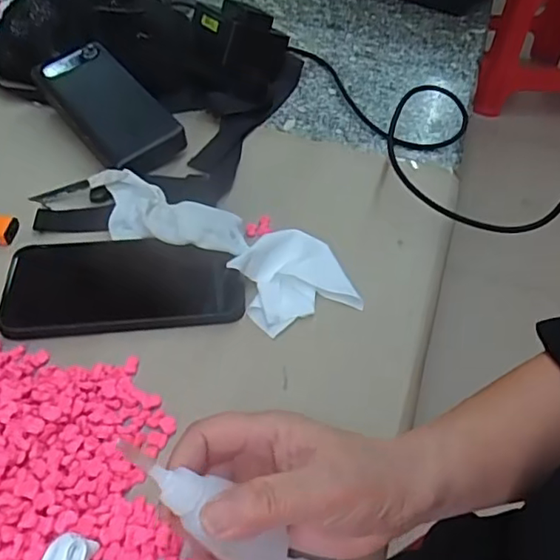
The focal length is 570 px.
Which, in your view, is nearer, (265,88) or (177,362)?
(177,362)

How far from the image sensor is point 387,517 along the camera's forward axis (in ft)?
0.885

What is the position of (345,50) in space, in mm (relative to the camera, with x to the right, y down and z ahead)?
(79, -274, 668)

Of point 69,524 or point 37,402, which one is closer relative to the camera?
point 69,524

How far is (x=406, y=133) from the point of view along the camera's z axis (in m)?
0.563

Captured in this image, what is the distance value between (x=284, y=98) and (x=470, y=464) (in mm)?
433

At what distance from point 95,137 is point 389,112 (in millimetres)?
288

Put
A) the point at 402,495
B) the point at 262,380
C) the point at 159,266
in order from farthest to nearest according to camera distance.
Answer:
the point at 262,380, the point at 159,266, the point at 402,495

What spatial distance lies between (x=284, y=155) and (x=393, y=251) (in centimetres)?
13.9

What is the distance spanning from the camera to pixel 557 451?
323 millimetres

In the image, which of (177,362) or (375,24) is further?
(375,24)

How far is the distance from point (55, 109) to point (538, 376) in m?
0.477

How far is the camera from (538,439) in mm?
322

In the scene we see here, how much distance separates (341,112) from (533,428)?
372 millimetres

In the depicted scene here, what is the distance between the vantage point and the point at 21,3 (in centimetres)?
63.9

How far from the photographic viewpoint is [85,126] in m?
0.520

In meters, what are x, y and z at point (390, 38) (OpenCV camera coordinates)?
(0.139, -0.301, 0.695)

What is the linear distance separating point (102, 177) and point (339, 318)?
0.227 metres

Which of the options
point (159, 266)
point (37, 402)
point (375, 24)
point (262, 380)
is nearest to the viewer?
point (37, 402)

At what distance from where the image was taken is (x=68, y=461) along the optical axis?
331 millimetres

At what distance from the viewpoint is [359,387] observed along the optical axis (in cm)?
47.8

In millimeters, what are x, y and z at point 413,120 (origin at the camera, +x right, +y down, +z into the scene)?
(138, -164, 576)

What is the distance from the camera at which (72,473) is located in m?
0.327
